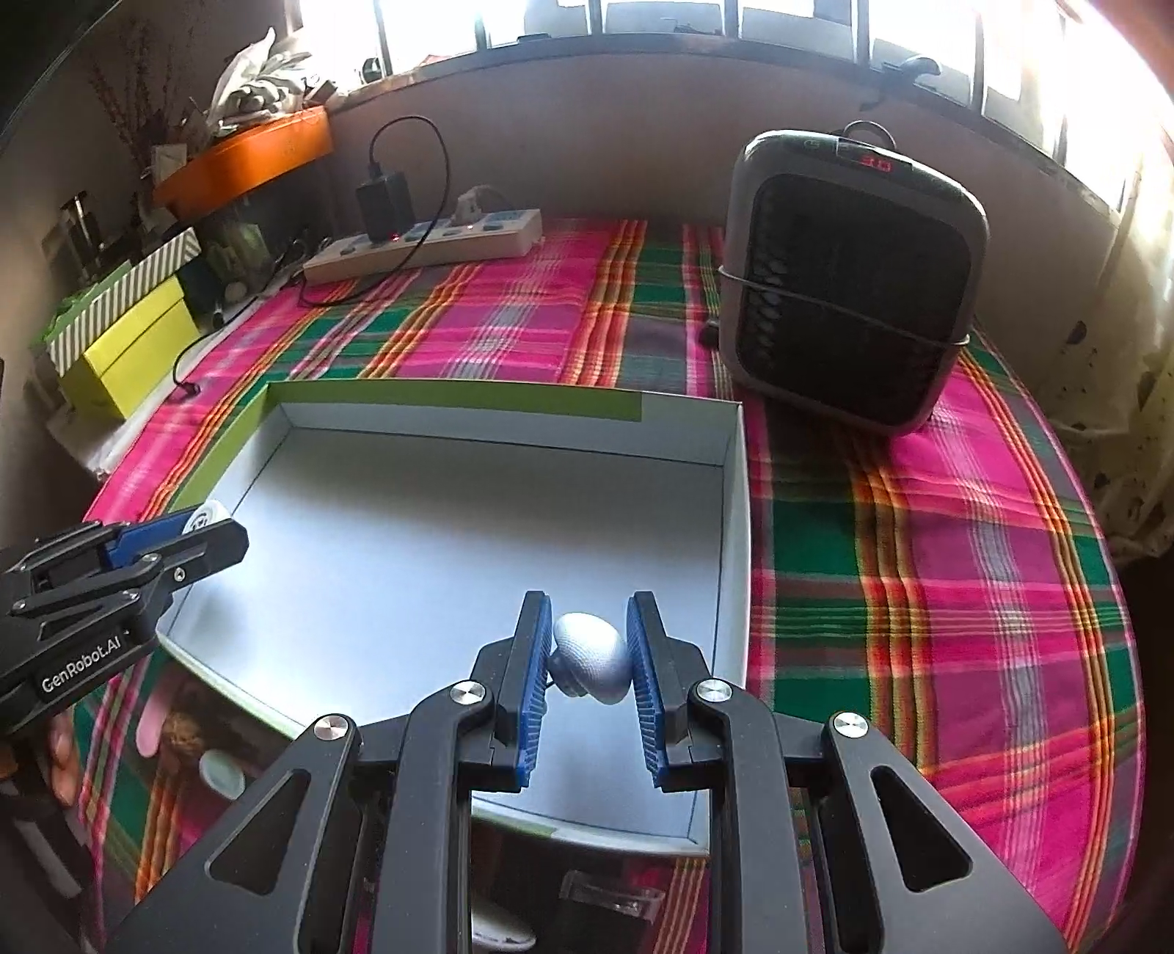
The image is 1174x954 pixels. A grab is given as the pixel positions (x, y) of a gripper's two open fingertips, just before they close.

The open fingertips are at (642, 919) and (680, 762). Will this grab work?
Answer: Yes

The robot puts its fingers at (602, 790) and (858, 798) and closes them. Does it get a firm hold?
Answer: No

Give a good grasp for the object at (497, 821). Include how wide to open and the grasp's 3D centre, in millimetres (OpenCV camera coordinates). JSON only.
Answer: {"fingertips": [[580, 875], [599, 791]], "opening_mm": 26, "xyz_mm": [2, 92, 96]}

